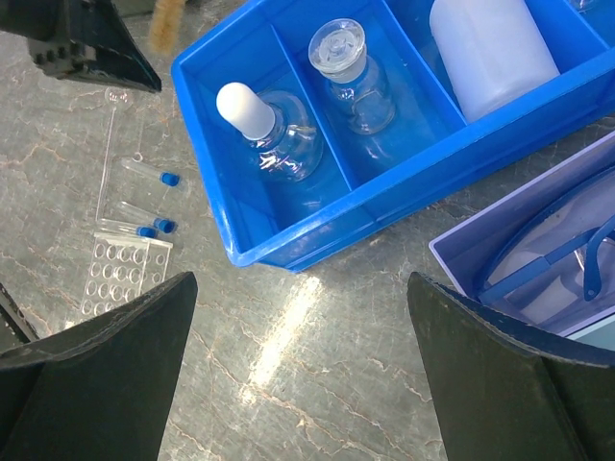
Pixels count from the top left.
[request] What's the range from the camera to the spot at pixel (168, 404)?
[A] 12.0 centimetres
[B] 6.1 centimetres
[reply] [A] 12.0 centimetres
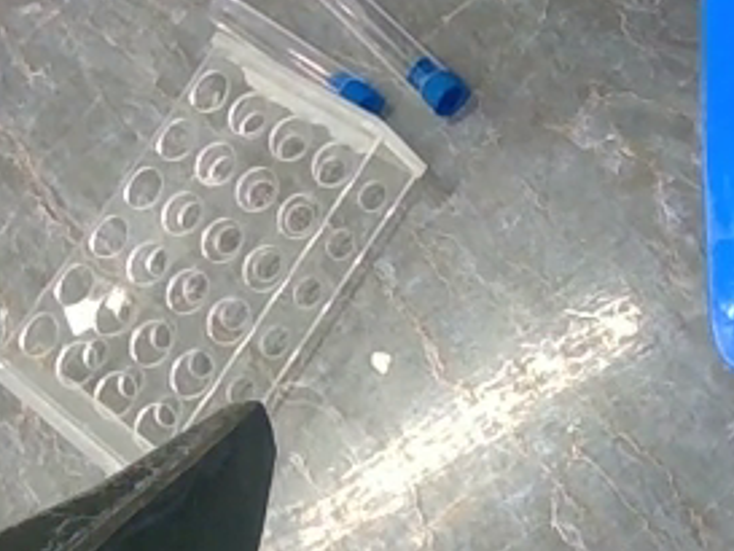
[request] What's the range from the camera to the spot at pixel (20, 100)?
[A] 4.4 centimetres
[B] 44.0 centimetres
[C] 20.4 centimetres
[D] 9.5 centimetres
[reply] [B] 44.0 centimetres
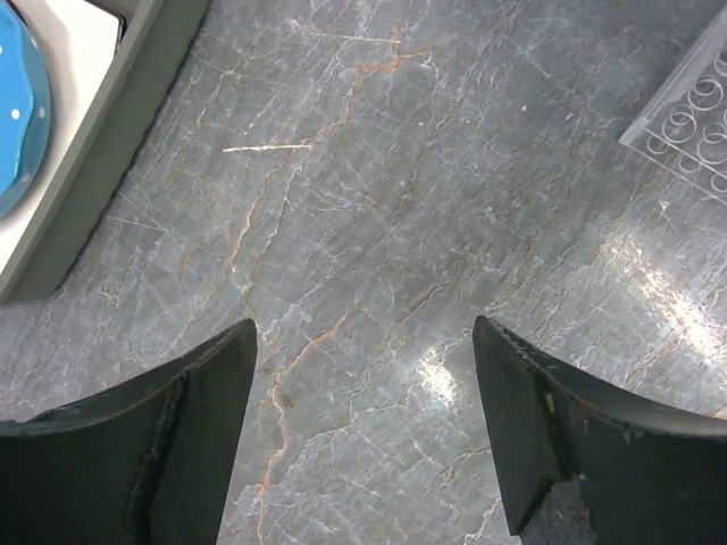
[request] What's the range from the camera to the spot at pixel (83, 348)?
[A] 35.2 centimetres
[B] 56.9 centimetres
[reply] [A] 35.2 centimetres
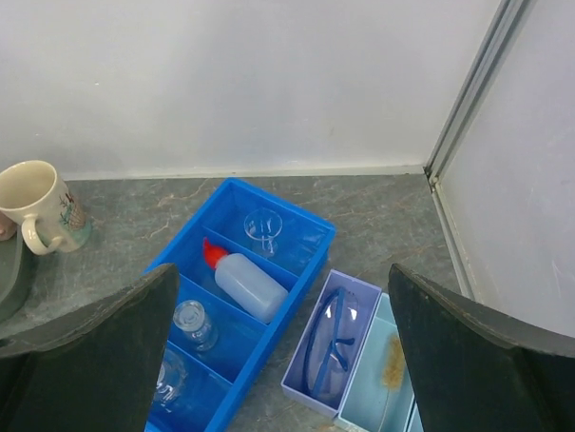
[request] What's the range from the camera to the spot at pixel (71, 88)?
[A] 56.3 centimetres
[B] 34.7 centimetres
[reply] [A] 56.3 centimetres
